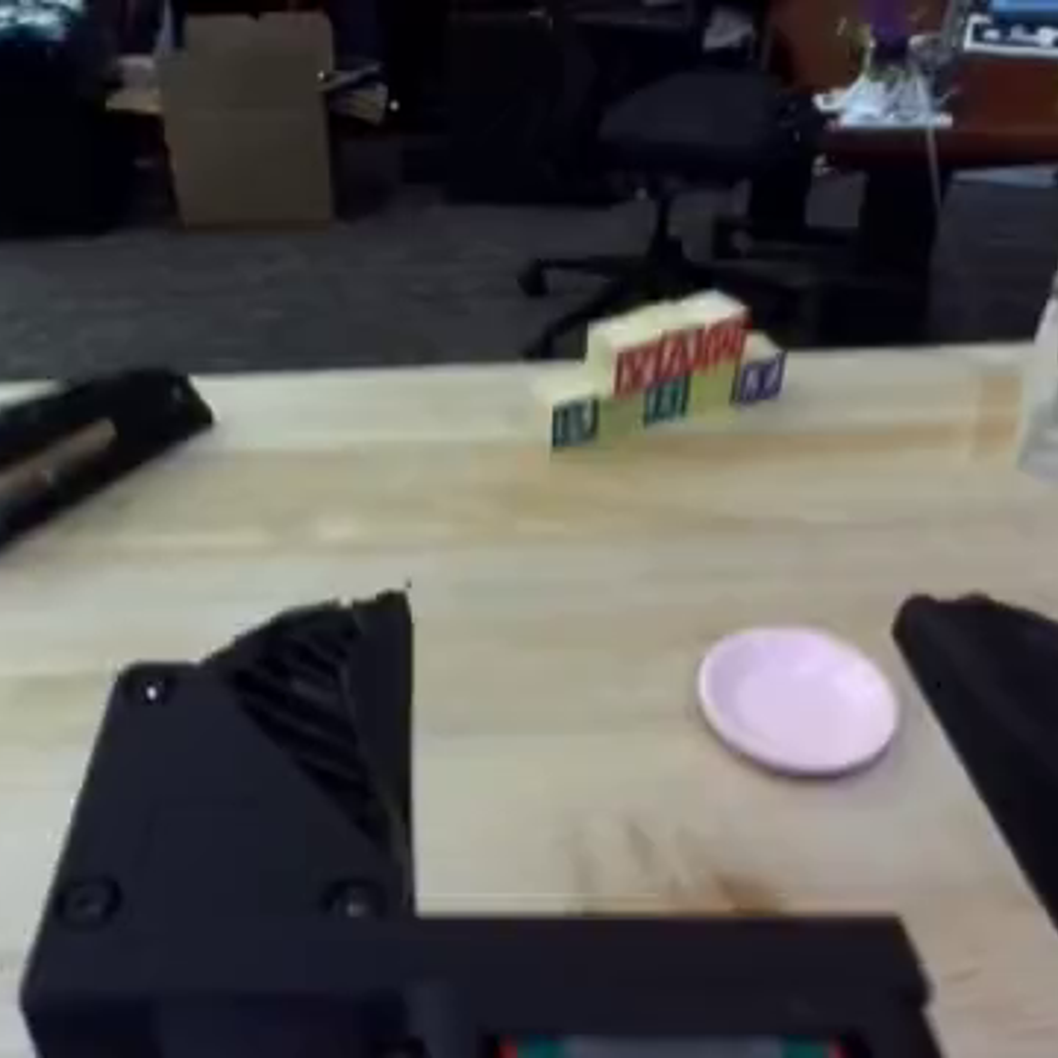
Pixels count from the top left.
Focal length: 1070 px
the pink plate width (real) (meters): 0.082
